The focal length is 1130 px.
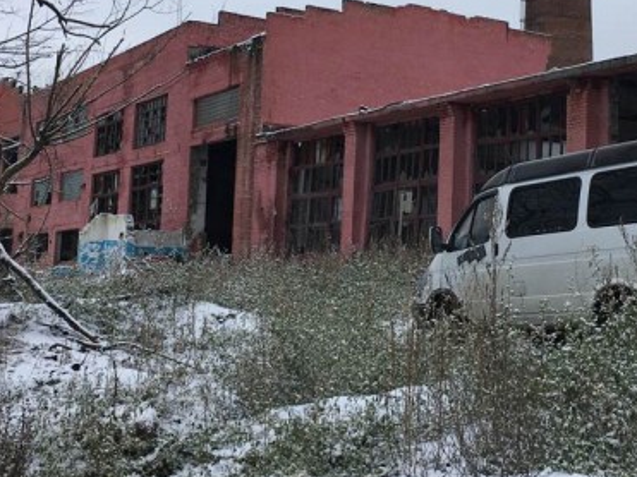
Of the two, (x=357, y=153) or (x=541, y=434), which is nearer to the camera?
(x=541, y=434)

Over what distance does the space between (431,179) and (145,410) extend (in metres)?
15.1

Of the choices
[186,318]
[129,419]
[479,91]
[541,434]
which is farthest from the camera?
[479,91]

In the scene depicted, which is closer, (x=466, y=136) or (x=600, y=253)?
(x=600, y=253)

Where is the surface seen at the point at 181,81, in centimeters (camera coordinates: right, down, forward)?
(-378, -433, 3103)

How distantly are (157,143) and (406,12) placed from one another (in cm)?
828

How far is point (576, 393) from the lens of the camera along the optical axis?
6036 millimetres

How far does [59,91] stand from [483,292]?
4875 millimetres

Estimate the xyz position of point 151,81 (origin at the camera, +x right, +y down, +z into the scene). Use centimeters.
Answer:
(-493, -466, 3340)

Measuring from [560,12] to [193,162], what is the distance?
11717 millimetres

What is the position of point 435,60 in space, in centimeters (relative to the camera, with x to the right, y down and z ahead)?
(315, -478, 3005)

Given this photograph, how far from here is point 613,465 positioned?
5525 millimetres

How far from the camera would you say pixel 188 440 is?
26.7ft

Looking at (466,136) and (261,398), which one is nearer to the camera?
(261,398)

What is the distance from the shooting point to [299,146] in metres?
27.6

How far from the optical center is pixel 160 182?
3232cm

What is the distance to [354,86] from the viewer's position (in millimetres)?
28921

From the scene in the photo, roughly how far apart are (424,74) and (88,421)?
22.8 m

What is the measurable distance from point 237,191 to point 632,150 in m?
18.3

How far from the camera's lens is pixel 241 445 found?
25.3ft

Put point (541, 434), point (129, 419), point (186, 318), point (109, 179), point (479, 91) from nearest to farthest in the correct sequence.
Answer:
point (541, 434), point (129, 419), point (186, 318), point (479, 91), point (109, 179)

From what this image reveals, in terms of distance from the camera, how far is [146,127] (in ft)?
110

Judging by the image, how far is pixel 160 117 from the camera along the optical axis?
32674 millimetres
